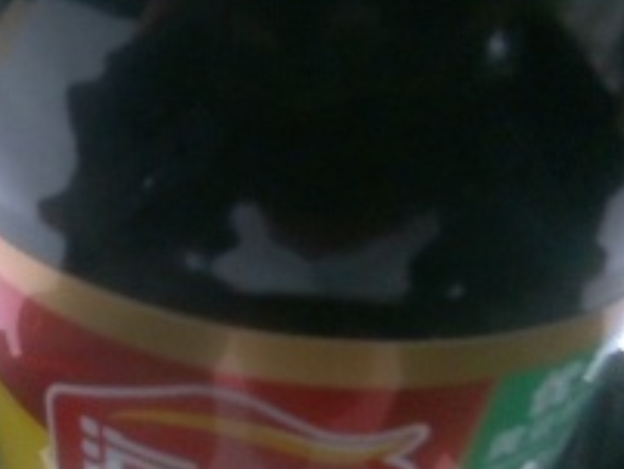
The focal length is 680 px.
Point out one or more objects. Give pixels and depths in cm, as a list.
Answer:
- bottle (262, 371): 4.9 cm

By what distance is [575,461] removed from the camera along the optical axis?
0.08 metres

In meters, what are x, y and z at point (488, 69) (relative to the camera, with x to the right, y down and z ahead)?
(0.009, -0.009, 0.041)

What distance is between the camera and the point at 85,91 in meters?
0.04

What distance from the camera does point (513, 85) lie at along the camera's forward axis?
0.137ft

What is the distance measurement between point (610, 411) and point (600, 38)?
4.7 centimetres

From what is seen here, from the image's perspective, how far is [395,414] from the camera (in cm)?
5.2

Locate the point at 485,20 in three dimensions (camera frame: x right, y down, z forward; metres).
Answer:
(0.009, -0.011, 0.039)

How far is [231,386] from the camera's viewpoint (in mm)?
50

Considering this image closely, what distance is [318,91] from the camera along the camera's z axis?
40mm

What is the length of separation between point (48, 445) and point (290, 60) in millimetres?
41

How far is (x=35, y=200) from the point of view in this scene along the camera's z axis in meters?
0.04

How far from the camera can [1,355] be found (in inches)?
2.21
